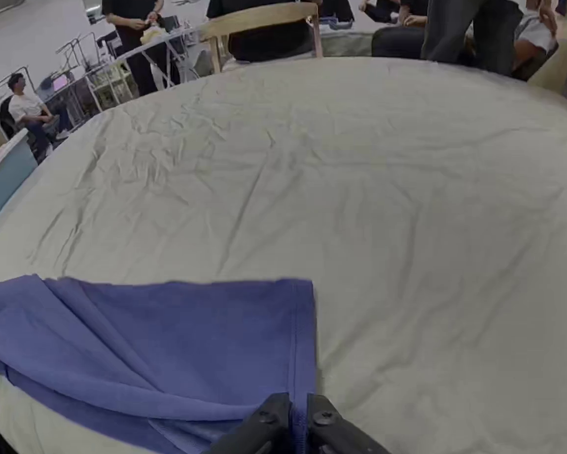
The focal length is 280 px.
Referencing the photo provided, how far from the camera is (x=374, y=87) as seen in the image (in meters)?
0.582

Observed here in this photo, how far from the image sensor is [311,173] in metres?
0.354

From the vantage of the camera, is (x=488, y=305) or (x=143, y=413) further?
(x=488, y=305)

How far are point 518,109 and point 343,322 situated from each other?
672 millimetres

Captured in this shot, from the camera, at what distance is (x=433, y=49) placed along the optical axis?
0.837 meters

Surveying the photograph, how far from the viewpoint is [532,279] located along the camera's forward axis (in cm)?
19.0

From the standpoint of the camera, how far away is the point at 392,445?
0.431 feet

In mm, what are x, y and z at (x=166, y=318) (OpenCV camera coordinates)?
(-103, 75, 221)

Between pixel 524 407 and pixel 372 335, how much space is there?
0.448 ft

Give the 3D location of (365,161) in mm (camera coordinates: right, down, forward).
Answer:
(106, -89, 355)

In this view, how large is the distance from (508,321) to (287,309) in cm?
18.8

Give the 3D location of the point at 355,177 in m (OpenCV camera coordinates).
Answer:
(0.086, -0.061, 0.332)

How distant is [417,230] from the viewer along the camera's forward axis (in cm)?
25.6

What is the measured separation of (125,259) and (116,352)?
0.138m

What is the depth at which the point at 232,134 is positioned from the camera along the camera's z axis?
1.603 ft

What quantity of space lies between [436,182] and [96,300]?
40.4 centimetres

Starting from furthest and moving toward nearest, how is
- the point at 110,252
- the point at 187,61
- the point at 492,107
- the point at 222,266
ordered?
the point at 187,61 > the point at 492,107 > the point at 110,252 > the point at 222,266

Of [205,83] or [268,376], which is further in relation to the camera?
[205,83]

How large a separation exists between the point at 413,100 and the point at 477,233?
38.0 cm

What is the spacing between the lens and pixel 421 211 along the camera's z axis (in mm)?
274

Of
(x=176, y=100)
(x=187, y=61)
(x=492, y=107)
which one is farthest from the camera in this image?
(x=187, y=61)

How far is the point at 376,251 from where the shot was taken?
0.246 metres

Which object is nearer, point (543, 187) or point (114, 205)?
point (543, 187)
